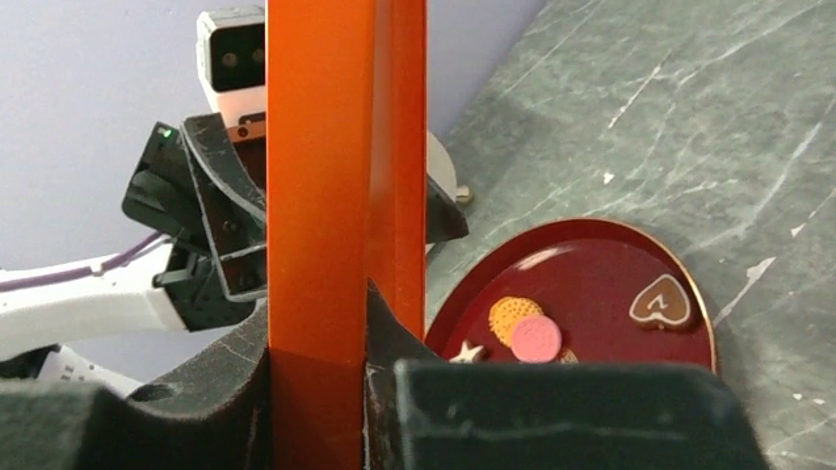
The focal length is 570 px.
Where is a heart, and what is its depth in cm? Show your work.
Pixel: (658, 309)
Opposite edges: (660, 276), (660, 327)
Size in pixels = 327 - 276 = 51 px
Actual size ≈ 4.1 cm
Distance = focal length * actual size / size in pixels = 570 * 4.1 / 51 = 45.8 cm
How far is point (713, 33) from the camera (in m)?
0.54
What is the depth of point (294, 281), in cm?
8.8
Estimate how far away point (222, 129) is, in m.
0.30
